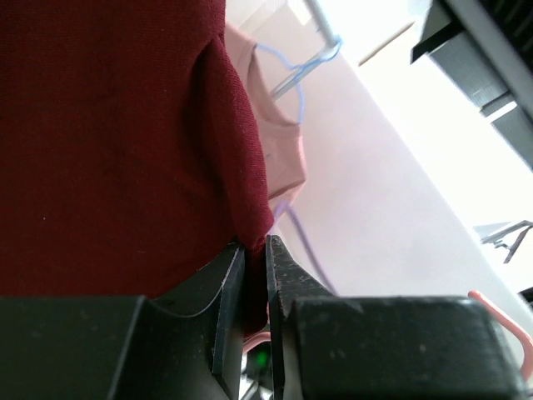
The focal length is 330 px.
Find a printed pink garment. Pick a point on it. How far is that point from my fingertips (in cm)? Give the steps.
Where the fingertips would meet: at (255, 240), depth: about 14.9 cm
Printed pink garment: at (280, 137), depth: about 64.8 cm
Forward = object depth - fingertip depth = 64.8 - 14.9 = 49.9 cm
Right of the fingertips: about 2.8 cm
Down from the fingertips: about -14.9 cm
Straight-line distance = sqrt(forward^2 + right^2 + down^2) = sqrt(49.9^2 + 2.8^2 + (-14.9)^2) = 52.2 cm
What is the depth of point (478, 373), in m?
0.029
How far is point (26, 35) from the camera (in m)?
0.127
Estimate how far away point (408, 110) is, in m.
1.861
